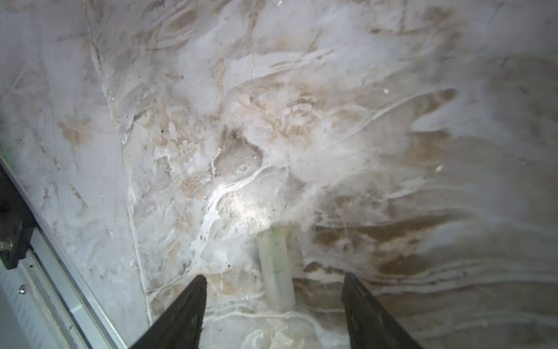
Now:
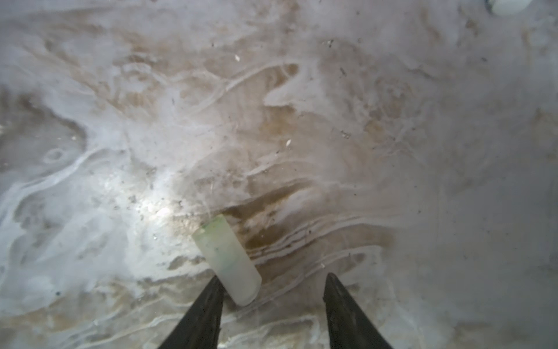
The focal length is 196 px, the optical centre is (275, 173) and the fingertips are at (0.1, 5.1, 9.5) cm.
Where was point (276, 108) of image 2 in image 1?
[426, 134]
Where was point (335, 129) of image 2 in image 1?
[510, 155]
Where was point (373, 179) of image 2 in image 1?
out of view
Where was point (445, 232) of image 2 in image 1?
out of view
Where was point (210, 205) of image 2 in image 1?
[347, 221]
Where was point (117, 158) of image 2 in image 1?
[279, 173]
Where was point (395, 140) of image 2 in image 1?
out of view
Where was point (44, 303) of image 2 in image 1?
[220, 270]
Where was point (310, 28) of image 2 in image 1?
[474, 51]
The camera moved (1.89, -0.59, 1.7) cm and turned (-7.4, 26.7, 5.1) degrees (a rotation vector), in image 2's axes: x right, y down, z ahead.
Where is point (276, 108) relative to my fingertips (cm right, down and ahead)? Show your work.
Match in image 1: (426, 134)
Lens distortion: small
Corrected for the turn = (426, 134) rotated by (7.4, -26.7, -5.1) degrees = (311, 109)
Shift in x = 311 - 276 = 35 px
Pixels from centre = 311 - 275 = 36 px
Depth = (focal length · move right - pixels from centre · move ahead) / shift = (196 · 1.89 - 36 · 1.7) / 35 = (370.44 - 61.2) / 35 = 309.24 / 35 = 8.8 cm
Right of the camera ≈ 0.1 cm
Down from the camera ≈ -2.7 cm
From the fingertips = (right, down, depth) - fingertips = (0.1, -2.7, 8.8) - (0.1, 5.1, 9.5) = (0.0, -7.8, -0.7) cm
Between the fingers? no
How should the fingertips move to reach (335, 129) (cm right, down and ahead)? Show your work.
Match in image 1: (510, 155)
Lens distortion: small
Corrected for the turn = (510, 155) rotated by (7.4, -26.7, -5.1) degrees = (360, 127)
Shift in x = 360 - 335 = 25 px
Pixels from centre = 360 - 275 = 85 px
Depth = (focal length · move right - pixels from centre · move ahead) / shift = (196 · 1.89 - 85 · 1.7) / 25 = (370.44 - 144.5) / 25 = 225.94 / 25 = 9.0 cm
Right of the camera = (x - centre x) · depth / focal length = (335 - 275) · 9.0 / 196 = 2.8 cm
Down from the camera = (y - centre y) · depth / focal length = (129 - 173) · 9.0 / 196 = -2.0 cm
From the fingertips = (right, down, depth) - fingertips = (2.8, -2.0, 9.0) - (0.1, 5.1, 9.5) = (2.7, -7.1, -0.5) cm
Between the fingers? no
